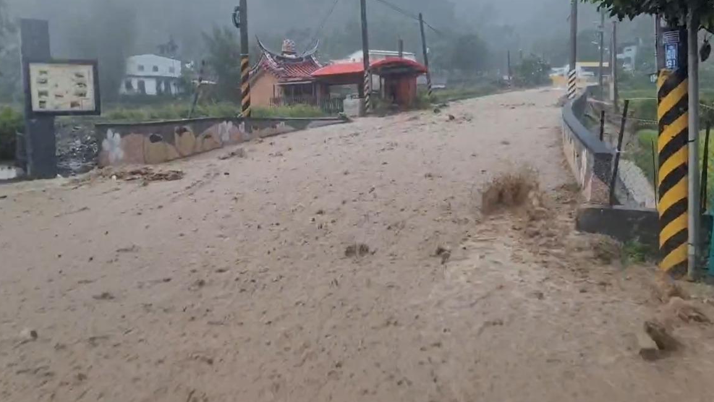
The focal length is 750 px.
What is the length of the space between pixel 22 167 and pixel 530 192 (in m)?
10.5

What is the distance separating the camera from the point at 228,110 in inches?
1094

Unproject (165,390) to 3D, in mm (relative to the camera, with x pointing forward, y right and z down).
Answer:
(4289, -1088, 1080)

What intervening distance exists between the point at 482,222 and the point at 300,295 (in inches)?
104

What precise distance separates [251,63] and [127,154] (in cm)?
3061

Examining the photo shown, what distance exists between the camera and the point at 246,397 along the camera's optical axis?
165 inches

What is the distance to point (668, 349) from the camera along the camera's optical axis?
4.70 meters

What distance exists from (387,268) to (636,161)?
7.82m

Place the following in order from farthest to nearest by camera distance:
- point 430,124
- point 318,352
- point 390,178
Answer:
point 430,124
point 390,178
point 318,352

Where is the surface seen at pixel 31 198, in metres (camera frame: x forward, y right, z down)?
(11.58, -5.00, -0.04)

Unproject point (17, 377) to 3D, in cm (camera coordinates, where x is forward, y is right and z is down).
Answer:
(452, -204, 106)

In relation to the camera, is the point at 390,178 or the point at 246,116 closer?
the point at 390,178

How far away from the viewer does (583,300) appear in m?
5.59

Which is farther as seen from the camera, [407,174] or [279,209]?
[407,174]

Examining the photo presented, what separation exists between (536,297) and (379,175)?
219 inches

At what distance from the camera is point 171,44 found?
6438 cm

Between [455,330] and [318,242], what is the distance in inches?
106

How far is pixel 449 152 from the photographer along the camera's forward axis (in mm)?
13073

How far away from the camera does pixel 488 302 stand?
5.55 meters

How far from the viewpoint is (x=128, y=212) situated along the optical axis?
9758mm

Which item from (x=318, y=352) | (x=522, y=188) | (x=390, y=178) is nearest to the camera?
(x=318, y=352)

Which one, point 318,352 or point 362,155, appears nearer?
point 318,352

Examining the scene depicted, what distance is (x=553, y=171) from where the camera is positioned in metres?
10.5
